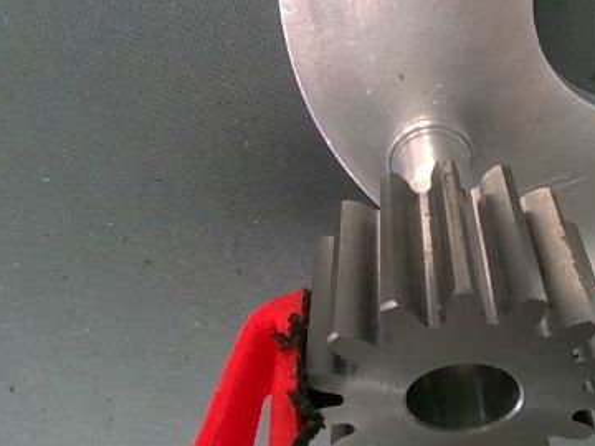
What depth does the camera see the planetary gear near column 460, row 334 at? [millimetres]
76 mm
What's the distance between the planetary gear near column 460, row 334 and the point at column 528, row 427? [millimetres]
22 mm
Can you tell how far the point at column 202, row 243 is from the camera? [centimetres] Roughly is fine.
15 cm
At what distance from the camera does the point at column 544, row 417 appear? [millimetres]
85 mm
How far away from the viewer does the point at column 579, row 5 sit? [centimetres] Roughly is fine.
11 cm
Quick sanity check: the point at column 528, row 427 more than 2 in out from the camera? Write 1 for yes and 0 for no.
1
